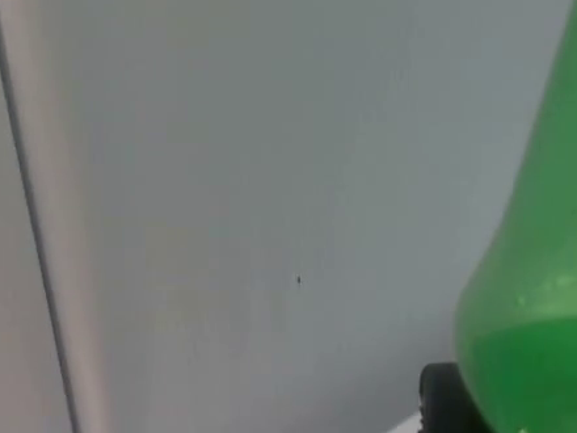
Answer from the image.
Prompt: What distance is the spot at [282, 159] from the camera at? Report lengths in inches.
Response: about 12.7 in

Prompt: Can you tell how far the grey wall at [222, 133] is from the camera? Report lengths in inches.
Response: about 11.8 in

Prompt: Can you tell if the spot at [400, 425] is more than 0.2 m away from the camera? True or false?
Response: true

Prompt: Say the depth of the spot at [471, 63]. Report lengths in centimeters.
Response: about 38.9 cm

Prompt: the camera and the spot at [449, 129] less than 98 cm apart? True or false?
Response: true

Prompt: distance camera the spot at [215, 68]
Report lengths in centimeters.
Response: about 29.0 cm

